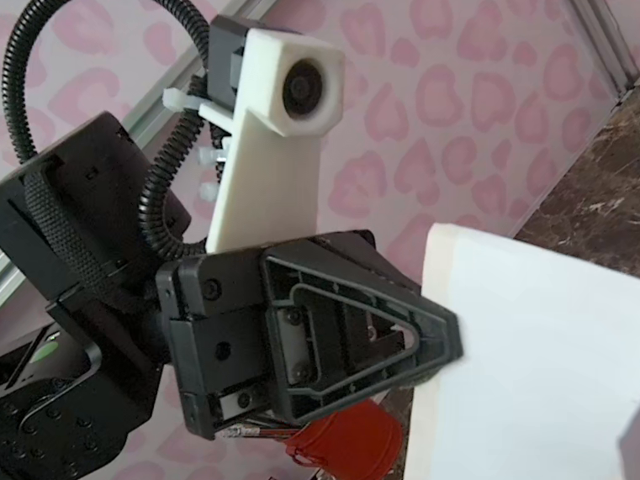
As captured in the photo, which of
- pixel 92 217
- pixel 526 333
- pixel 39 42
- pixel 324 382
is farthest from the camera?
pixel 39 42

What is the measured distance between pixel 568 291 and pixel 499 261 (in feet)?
0.079

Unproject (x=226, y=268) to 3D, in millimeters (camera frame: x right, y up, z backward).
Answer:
(-31, -11, -215)

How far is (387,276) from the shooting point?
0.204m

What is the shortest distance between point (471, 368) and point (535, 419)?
0.027 meters

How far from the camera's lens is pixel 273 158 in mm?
231

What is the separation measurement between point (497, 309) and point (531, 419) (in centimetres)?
3.3

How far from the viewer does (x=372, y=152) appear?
727 millimetres

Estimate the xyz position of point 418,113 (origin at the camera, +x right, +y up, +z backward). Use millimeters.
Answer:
(132, 148, -732)

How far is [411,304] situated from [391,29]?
0.584 meters

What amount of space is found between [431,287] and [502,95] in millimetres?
638

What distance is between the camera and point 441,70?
0.730 metres

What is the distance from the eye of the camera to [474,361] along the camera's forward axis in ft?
0.571

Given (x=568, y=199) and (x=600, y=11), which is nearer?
(x=568, y=199)

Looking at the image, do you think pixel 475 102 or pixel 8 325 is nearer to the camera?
pixel 8 325

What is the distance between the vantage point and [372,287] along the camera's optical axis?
0.195 metres

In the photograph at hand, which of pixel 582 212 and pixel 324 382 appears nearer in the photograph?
pixel 324 382

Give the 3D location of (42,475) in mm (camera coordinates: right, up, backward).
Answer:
(-134, -111, -301)

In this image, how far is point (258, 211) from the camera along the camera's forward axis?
0.232 metres

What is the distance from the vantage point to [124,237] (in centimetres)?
27.5

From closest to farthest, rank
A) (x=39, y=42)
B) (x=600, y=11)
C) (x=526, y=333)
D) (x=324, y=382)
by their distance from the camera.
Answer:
(x=526, y=333) → (x=324, y=382) → (x=39, y=42) → (x=600, y=11)

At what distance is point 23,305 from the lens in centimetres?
66.2

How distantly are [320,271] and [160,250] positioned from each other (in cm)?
9.5
